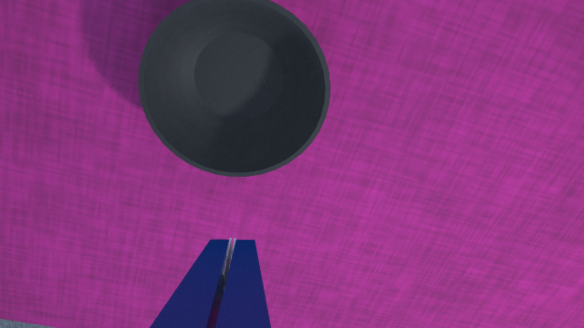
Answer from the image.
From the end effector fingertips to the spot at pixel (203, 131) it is 13 cm.
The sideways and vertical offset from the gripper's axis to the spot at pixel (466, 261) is 16 cm to the right and 14 cm down.
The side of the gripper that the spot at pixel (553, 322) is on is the right.
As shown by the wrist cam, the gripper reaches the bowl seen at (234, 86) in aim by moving up.
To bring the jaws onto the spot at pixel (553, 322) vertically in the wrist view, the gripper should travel 21 cm down.
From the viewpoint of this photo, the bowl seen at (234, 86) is 26 cm away.
